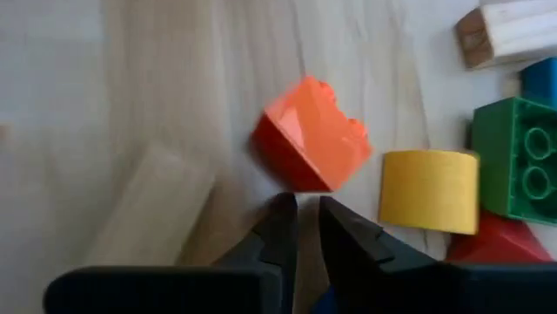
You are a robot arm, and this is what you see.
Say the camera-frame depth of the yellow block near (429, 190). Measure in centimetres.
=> 10.3cm.
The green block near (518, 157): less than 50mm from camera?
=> no
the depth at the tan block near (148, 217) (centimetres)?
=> I'd say 10.2cm.
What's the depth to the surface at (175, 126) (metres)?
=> It's roughly 0.107m from the lens.
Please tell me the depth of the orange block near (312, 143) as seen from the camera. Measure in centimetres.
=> Roughly 8.4cm from the viewpoint.
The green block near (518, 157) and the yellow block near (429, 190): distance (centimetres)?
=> 4.5cm or so.
